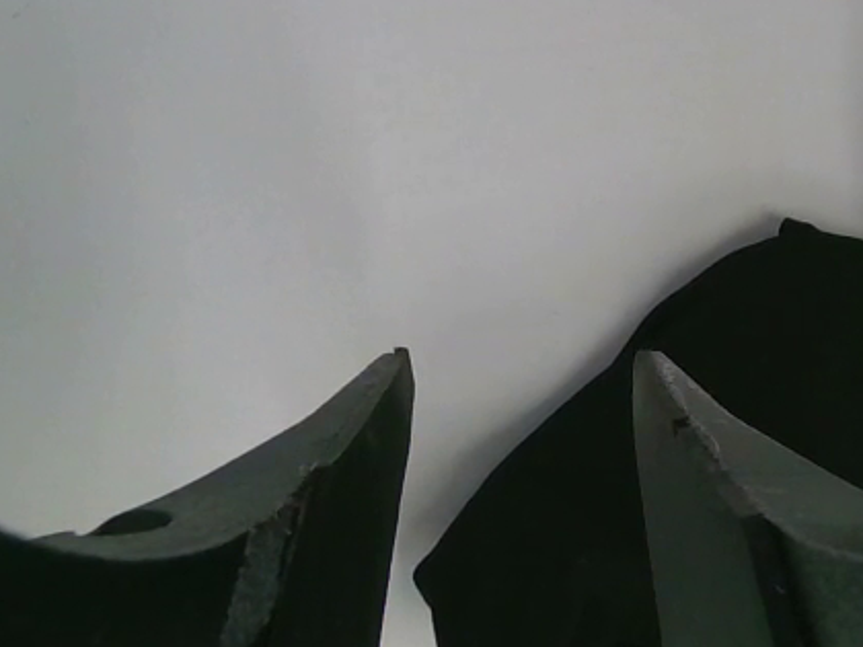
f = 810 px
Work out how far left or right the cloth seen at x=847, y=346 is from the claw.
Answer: 14.5 cm to the right.
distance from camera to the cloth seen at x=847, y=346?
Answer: 36.0 cm.
